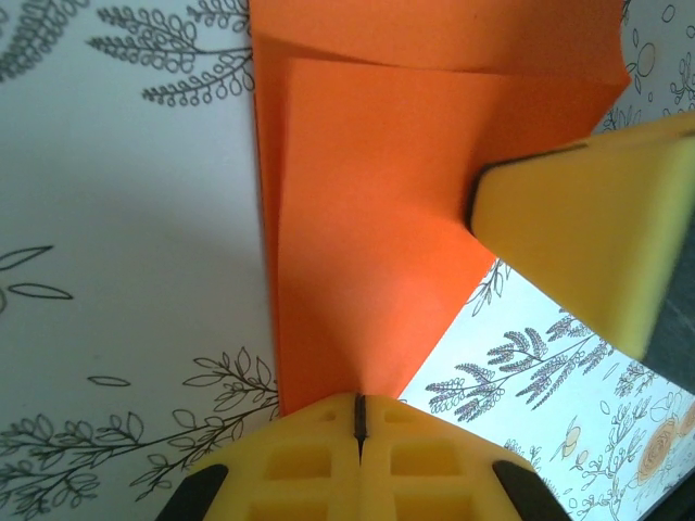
Looking at this photo, what's the depth of the point at [323, 403]? Answer in a sentence.
Relative to the camera, the point at [323, 403] sits at a depth of 85 millimeters.
Does the point at [365, 386] appear closer to the camera than the point at [113, 291] in this picture? (Y/N)
N
what is distance of the paper at [369, 217] to the camera
Answer in a sentence.
Along the camera's viewing axis, the paper at [369, 217] is 82 millimeters out.
Find which of the point at [576, 94] and the point at [187, 422] lies farther from the camera. Answer in a sentence.
In this photo, of the point at [576, 94] and the point at [187, 422], the more distant one is the point at [576, 94].
